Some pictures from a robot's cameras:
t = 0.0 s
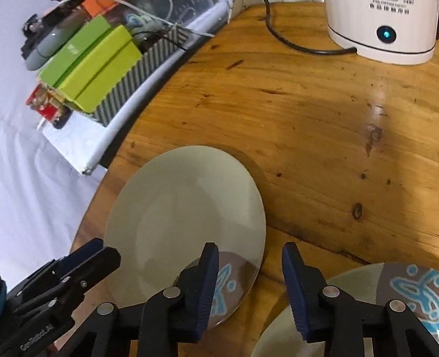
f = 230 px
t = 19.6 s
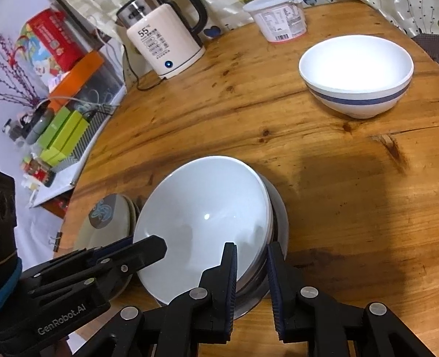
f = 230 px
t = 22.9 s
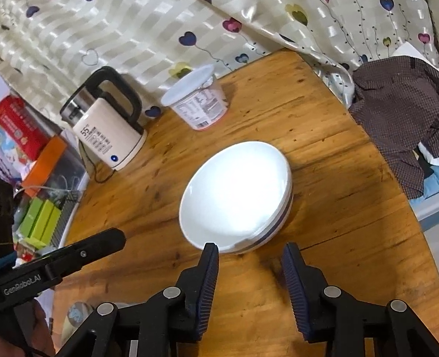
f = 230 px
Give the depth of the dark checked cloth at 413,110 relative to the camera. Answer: 36.5 centimetres.
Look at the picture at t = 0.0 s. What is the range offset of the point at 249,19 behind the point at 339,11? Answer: 15.2 centimetres.
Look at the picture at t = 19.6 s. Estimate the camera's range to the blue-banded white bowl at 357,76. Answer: 18.7 centimetres.
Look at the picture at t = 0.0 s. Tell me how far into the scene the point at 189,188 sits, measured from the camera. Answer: 18.1 centimetres.
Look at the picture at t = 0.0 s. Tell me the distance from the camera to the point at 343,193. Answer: 13.5 centimetres.
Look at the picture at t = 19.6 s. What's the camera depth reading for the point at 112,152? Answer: 45.9 centimetres.
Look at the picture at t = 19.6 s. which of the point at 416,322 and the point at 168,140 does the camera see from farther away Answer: The point at 168,140.
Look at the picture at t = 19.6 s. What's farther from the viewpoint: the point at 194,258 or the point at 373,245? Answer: The point at 194,258.
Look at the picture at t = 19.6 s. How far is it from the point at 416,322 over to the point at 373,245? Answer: 7.1 centimetres.
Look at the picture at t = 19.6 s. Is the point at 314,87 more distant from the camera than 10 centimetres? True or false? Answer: True.
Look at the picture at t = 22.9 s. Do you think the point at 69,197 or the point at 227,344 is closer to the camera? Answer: The point at 227,344.
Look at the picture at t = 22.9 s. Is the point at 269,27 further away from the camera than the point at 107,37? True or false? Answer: False.
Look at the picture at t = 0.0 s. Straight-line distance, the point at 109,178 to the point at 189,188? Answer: 13.6 centimetres.
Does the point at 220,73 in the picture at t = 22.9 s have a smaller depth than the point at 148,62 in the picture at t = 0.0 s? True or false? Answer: False.
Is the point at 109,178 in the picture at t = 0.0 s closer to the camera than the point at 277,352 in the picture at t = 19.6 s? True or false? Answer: False.
